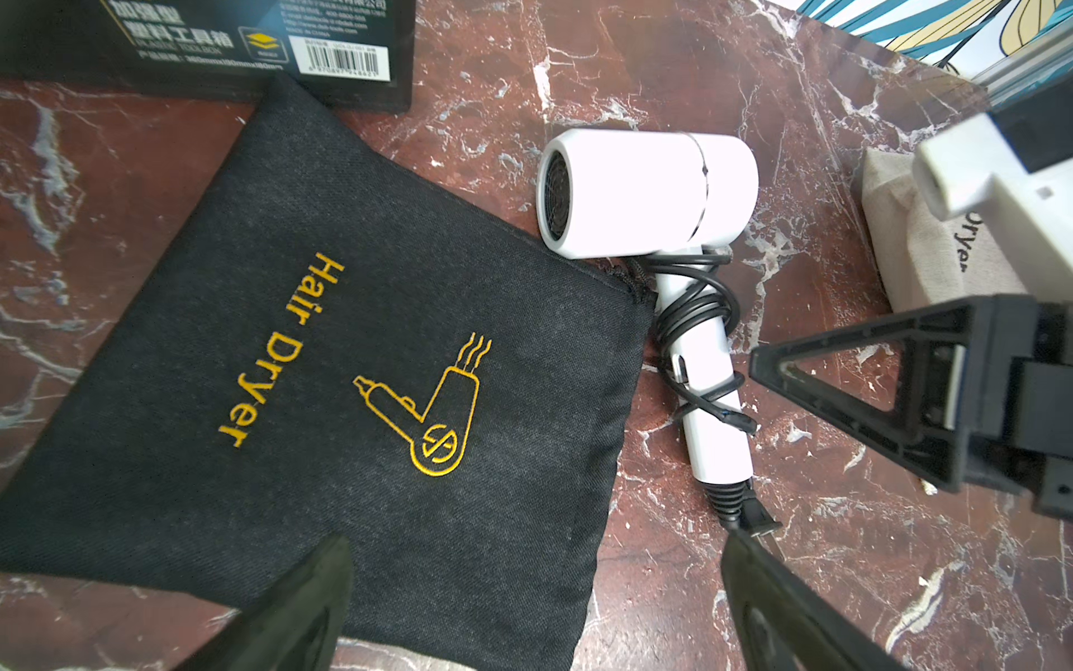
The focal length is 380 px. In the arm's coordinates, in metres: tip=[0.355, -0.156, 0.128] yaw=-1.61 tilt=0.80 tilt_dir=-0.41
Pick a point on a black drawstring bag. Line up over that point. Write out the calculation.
Black drawstring bag: at (352, 331)
Where the gripper would land: (463, 494)
Error right in the image ≈ -0.060 m
Error up in the image ≈ 0.075 m
Image right, in the arm's axes = (cos(yaw), sin(yaw)) = (cos(-1.61), sin(-1.61)) = (-0.039, -0.999)
Image up, in the arm's axes = (-sin(yaw), cos(yaw)) = (0.999, -0.039)
Move = error right × image right + error up × image up = -0.060 × (-0.039, -0.999) + 0.075 × (0.999, -0.039) = (0.077, 0.057) m
Goal = tip + move = (0.355, -0.156) + (0.077, 0.057) = (0.432, -0.099) m
Distance to move = √(0.077² + 0.057²) = 0.096 m
Lined up to begin with (within 0.02 m)? 0.096 ≥ 0.02, so no
